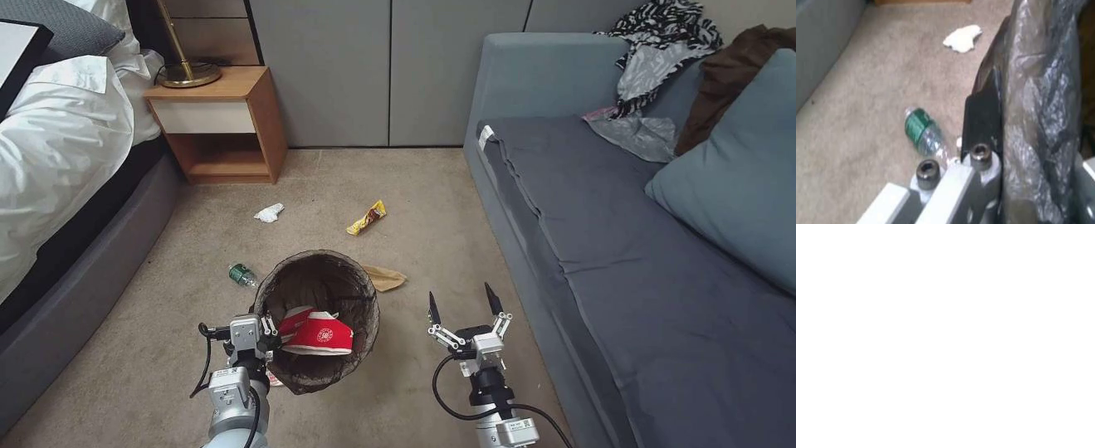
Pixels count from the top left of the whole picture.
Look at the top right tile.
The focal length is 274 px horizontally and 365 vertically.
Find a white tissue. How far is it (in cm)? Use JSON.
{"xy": [962, 38], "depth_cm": 86.7}
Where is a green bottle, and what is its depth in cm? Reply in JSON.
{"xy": [923, 133], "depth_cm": 57.0}
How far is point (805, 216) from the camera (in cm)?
51.8
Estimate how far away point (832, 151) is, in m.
0.620
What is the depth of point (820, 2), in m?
0.791
